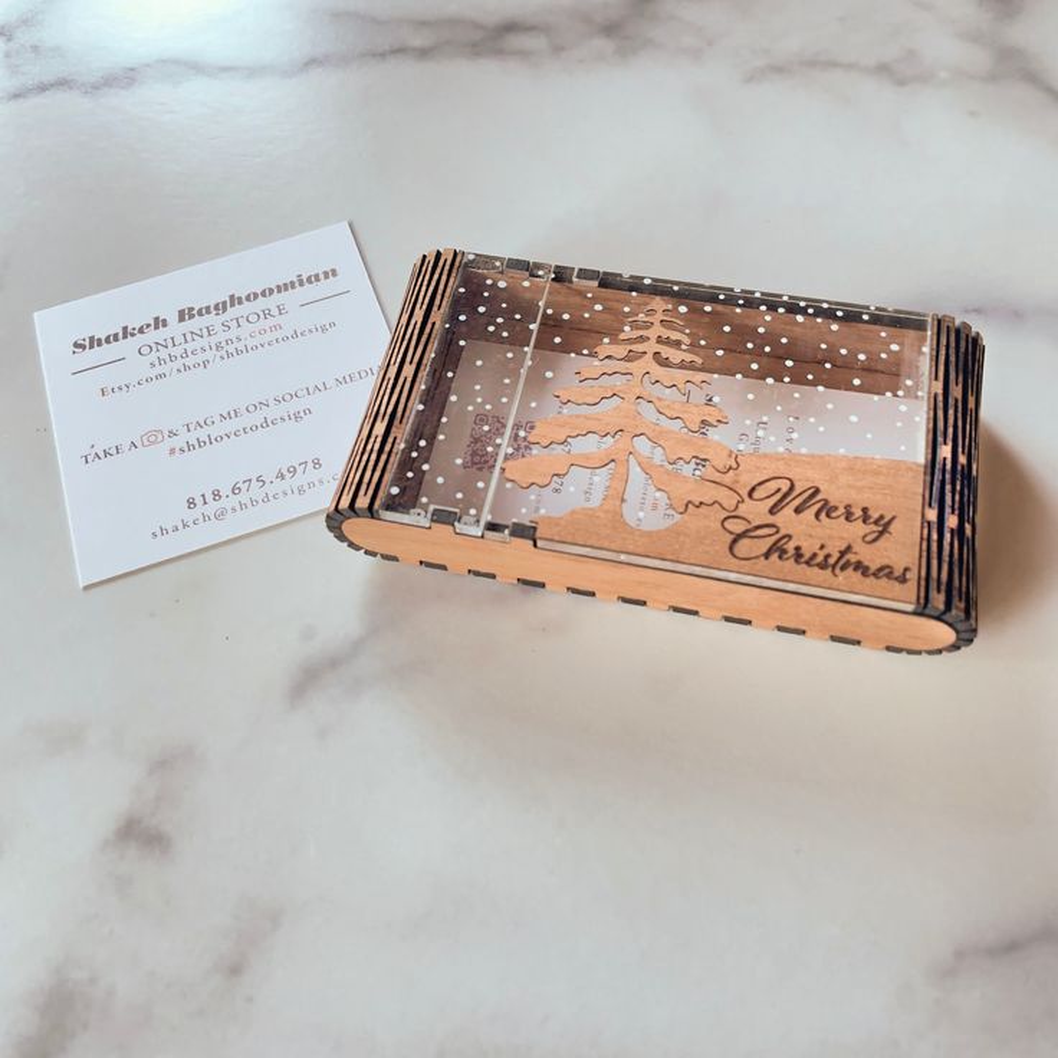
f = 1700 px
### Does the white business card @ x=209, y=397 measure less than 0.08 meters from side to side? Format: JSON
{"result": true}

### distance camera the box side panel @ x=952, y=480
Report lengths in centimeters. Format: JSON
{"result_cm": 29.3}

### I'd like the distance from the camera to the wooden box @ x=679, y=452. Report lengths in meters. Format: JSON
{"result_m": 0.298}

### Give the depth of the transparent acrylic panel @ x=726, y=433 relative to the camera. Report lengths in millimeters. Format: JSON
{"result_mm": 301}

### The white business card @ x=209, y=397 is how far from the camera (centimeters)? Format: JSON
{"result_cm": 34.9}

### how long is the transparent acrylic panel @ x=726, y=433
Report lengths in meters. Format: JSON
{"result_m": 0.072}

